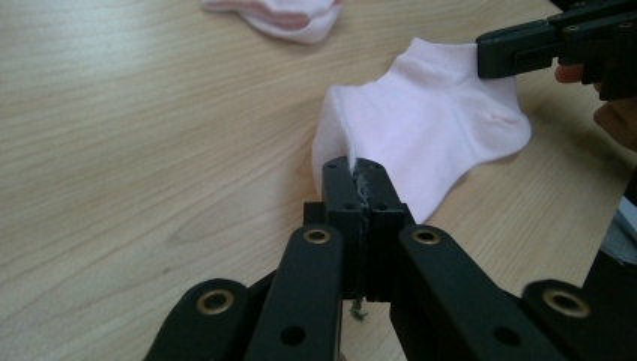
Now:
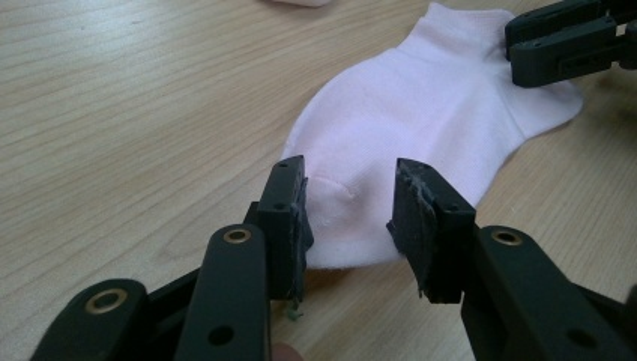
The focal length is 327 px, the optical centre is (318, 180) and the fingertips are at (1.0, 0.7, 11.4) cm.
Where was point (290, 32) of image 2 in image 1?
[286, 63]
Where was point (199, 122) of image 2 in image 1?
[206, 133]
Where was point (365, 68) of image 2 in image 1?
[349, 96]
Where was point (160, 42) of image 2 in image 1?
[175, 63]
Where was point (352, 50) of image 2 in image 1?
[338, 82]
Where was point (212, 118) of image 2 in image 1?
[218, 130]
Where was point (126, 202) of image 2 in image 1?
[145, 194]
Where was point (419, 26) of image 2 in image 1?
[398, 62]
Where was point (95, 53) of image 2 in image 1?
[119, 68]
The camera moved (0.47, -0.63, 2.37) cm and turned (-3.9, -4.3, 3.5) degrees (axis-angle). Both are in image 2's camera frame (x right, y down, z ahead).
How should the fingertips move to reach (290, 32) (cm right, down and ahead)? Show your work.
Same point in image 1: (286, 63)
Lens distortion: small
Corrected for the turn = (286, 63) rotated by (3.9, 4.3, -3.5) degrees = (302, 39)
Disparity in x = 302 - 290 = 12 px
Pixels from centre = 302 - 318 = -16 px
Depth = (focal length * move right - pixels from centre * move ahead) / disparity = (327 * 0.47 - (-16) * 2.37) / 12 = (153.69 - (-37.92)) / 12 = 191.61 / 12 = 16.0 cm
Right of the camera = (x - centre x) * depth / focal length = (290 - 318) * 16.0 / 327 = -1.4 cm
Down from the camera = (y - centre y) * depth / focal length = (32 - 180) * 16.0 / 327 = -7.2 cm
Offset = (right, down, depth) - fingertips = (-1.4, -7.2, 16.0) - (1.0, 0.7, 11.4) = (-2.4, -7.9, 4.6) cm
Between the fingers? no
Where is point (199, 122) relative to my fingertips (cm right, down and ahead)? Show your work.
Same point in image 1: (206, 133)
Lens distortion: small
Corrected for the turn = (206, 133) rotated by (3.9, 4.3, -3.5) degrees = (228, 118)
Disparity in x = 228 - 199 = 29 px
Pixels from centre = 228 - 318 = -90 px
Depth = (focal length * move right - pixels from centre * move ahead) / disparity = (327 * 0.47 - (-90) * 2.37) / 29 = (153.69 - (-213.3)) / 29 = 366.99 / 29 = 12.7 cm
Right of the camera = (x - centre x) * depth / focal length = (199 - 318) * 12.7 / 327 = -4.6 cm
Down from the camera = (y - centre y) * depth / focal length = (122 - 180) * 12.7 / 327 = -2.3 cm
Offset = (right, down, depth) - fingertips = (-4.6, -2.3, 12.7) - (1.0, 0.7, 11.4) = (-5.6, -3.0, 1.3) cm
Between the fingers? no
